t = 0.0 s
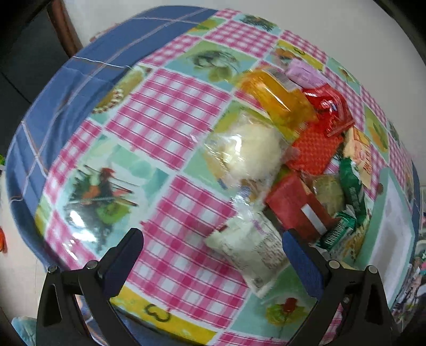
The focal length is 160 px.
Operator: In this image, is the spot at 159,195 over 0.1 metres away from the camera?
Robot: Yes.
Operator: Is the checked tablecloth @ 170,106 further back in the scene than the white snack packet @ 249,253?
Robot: Yes.
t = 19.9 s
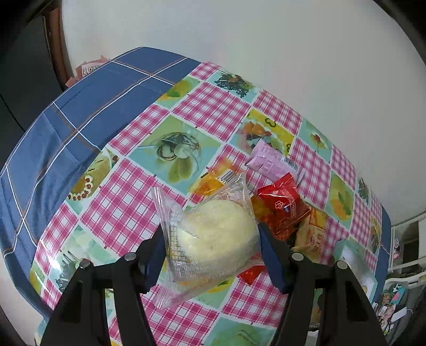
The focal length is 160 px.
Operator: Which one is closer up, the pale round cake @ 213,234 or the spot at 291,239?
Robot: pale round cake @ 213,234
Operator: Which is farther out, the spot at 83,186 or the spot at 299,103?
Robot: spot at 299,103
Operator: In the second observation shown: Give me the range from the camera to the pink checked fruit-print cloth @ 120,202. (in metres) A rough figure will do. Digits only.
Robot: 0.21
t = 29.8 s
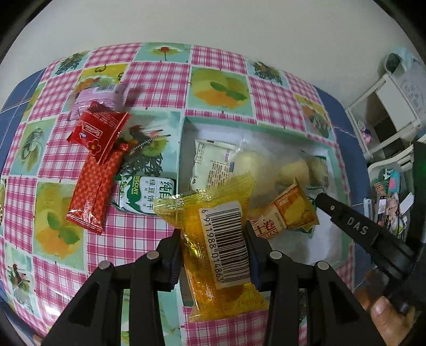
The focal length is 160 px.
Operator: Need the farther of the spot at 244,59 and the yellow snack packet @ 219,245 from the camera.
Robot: spot at 244,59
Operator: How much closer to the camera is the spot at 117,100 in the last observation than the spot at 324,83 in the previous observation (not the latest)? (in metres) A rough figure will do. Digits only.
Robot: 0.08
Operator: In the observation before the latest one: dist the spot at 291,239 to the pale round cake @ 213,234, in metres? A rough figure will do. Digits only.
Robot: 0.21
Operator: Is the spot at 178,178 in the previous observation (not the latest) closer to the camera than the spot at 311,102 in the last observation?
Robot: Yes.
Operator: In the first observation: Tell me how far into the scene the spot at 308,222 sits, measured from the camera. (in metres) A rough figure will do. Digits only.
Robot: 0.14
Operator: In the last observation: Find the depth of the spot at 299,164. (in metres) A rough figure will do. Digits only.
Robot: 0.21
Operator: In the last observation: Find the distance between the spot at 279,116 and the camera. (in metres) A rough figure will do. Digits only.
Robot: 0.28
